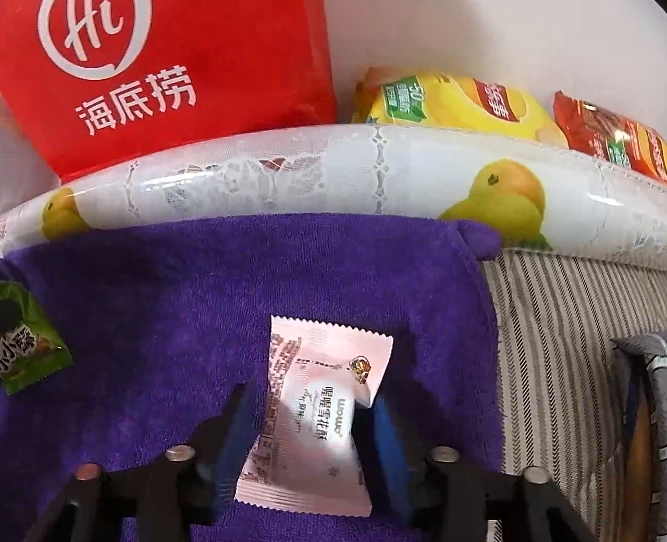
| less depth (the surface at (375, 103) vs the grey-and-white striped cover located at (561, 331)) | the grey-and-white striped cover located at (561, 331) |
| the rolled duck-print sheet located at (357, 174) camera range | 0.13 m |
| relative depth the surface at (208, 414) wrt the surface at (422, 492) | 0.06 m |
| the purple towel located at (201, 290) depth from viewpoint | 0.16 m |
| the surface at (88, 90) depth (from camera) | 0.13 m |
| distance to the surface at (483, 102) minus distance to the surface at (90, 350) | 0.04 m |
